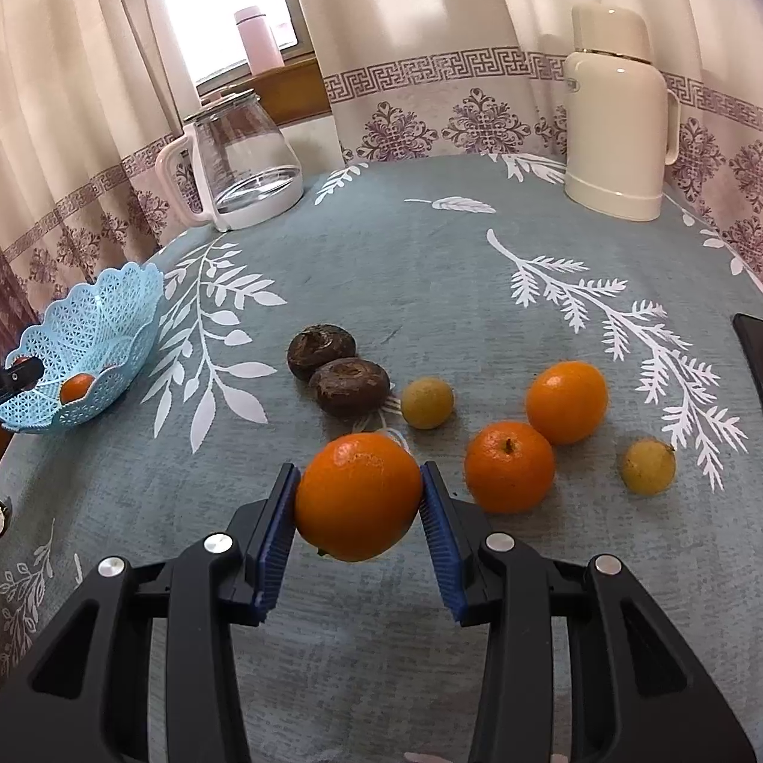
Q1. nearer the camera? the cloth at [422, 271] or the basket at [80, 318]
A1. The cloth

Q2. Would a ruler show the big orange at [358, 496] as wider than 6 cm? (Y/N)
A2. N

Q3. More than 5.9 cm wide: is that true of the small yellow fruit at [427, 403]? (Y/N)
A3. N

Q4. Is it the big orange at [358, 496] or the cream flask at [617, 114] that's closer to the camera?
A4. The big orange

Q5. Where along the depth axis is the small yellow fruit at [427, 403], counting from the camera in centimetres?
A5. 17.7 cm

